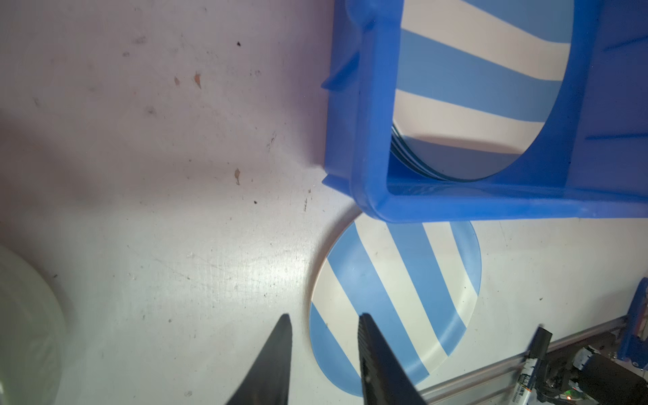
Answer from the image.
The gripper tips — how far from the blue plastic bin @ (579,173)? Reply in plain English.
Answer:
It measures 37.7 cm.
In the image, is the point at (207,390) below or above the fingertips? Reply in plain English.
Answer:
In the image, the point at (207,390) is below the fingertips.
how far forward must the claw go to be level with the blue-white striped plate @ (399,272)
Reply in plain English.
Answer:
Roughly 11.1 cm.
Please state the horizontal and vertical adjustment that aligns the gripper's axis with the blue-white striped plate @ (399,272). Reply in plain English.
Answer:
The gripper should go 7.6 cm right and 7.7 cm down.
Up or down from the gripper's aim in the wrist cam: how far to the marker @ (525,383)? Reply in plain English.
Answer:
Jog 27.1 cm down.
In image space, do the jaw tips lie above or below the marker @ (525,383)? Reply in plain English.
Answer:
The jaw tips appear above the marker @ (525,383) in the photo.
